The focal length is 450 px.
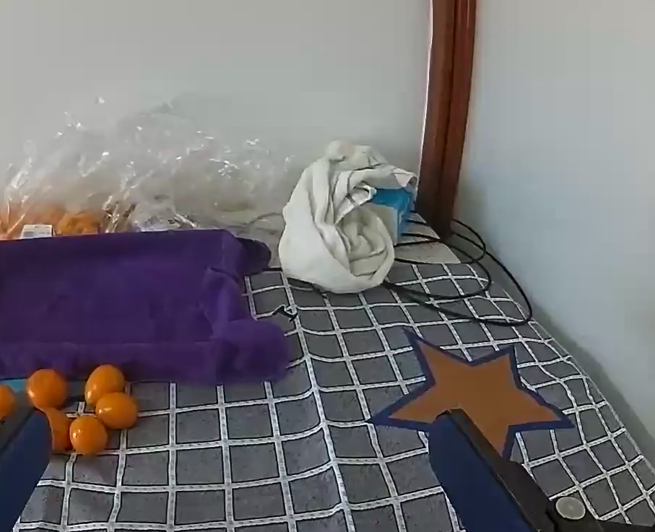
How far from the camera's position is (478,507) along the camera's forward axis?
0.085m

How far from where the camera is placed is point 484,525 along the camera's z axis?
8.1 cm

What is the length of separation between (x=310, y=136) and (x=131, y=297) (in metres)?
0.380

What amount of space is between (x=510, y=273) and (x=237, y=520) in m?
0.510

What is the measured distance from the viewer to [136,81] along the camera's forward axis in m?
0.558

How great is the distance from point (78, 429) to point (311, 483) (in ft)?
0.616

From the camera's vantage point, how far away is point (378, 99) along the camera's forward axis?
68.4 centimetres

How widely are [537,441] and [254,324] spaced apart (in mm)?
283

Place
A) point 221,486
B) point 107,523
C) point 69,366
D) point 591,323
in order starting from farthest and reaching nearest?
point 591,323 > point 69,366 > point 221,486 > point 107,523

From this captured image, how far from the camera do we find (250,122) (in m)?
0.643

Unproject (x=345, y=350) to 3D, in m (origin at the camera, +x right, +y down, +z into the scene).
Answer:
(0.019, 0.081, 0.429)

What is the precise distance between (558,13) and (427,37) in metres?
0.256

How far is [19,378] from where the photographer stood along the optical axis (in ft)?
1.126

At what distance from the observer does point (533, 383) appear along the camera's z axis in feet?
1.340

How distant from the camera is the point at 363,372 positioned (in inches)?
15.98

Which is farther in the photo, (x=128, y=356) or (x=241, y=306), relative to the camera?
(x=241, y=306)

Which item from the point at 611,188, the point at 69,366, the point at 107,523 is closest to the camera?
the point at 107,523

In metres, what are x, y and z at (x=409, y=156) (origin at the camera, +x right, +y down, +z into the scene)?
(0.146, -0.189, 0.755)

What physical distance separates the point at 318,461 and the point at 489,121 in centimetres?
54.1

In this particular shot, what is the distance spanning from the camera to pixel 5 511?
0.065m

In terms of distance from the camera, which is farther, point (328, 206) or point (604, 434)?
point (328, 206)

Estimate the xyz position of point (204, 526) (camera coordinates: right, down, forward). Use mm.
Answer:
(-79, 182, 264)
